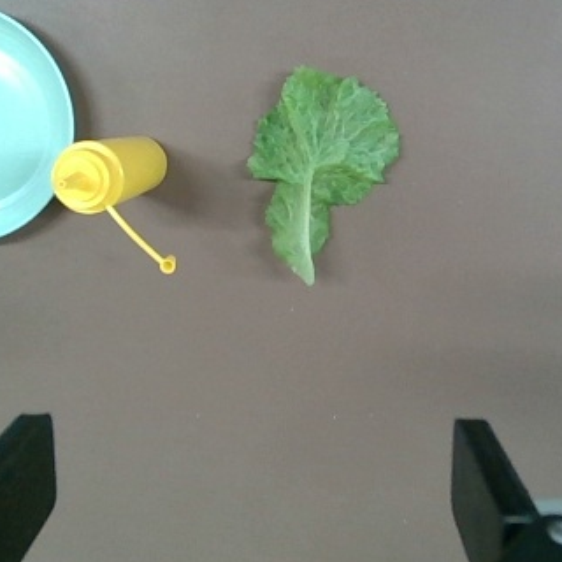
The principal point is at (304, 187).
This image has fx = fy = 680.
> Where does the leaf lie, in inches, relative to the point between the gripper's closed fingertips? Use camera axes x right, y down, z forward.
1.1, -3.8, 15.3
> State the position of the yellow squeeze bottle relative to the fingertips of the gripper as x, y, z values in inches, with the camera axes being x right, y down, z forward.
-4.6, -2.7, 10.3
